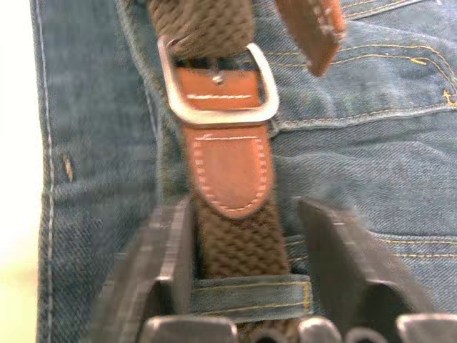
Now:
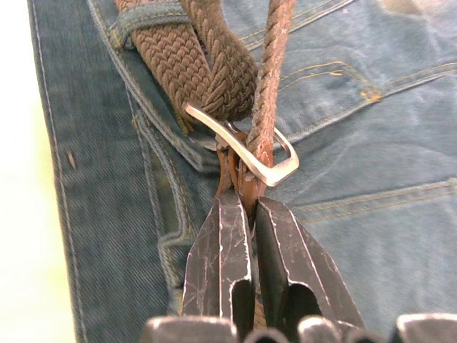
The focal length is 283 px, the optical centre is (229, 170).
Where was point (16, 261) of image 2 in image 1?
out of view
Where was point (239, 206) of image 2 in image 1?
moved
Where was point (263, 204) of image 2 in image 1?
on the gripper
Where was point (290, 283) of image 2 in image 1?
on the gripper
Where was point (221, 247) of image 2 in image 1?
moved
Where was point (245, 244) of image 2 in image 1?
on the gripper
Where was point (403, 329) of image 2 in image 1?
on the gripper
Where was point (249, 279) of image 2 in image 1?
on the gripper
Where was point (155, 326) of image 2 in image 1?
on the gripper
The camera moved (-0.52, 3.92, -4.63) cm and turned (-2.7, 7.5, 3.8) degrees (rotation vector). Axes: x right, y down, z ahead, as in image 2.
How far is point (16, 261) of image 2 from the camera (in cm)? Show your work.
Match in image 1: out of view, so can't triangulate
Depth ≈ 11.8 cm
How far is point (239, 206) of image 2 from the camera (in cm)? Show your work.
Match in image 1: it moved, so can't triangulate
Depth ≈ 8.1 cm
